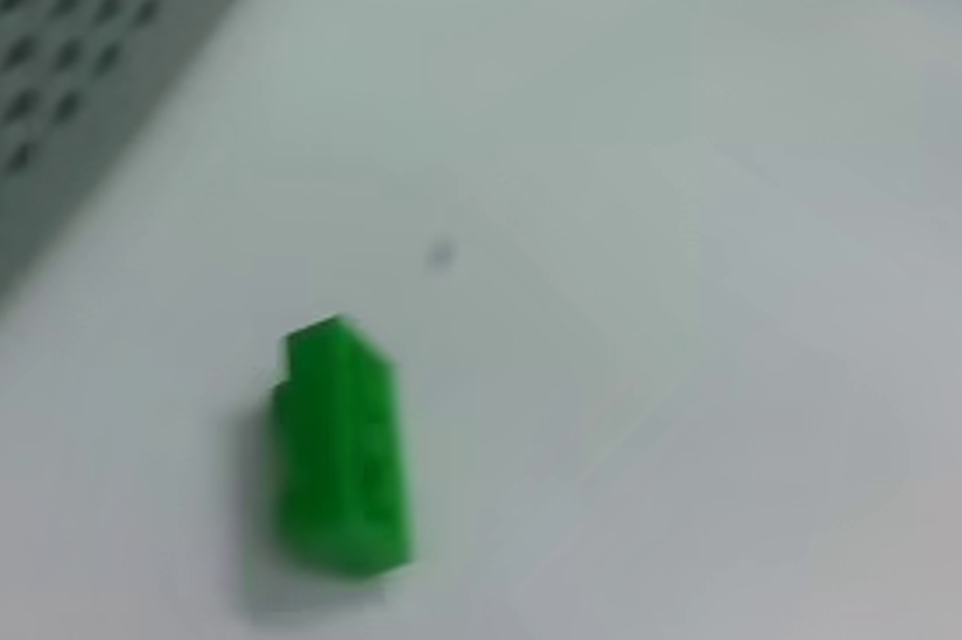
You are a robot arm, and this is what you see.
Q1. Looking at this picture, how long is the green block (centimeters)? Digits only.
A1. 3.4

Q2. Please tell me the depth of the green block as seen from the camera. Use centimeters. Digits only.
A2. 28.0

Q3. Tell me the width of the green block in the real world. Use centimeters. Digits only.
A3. 1.7

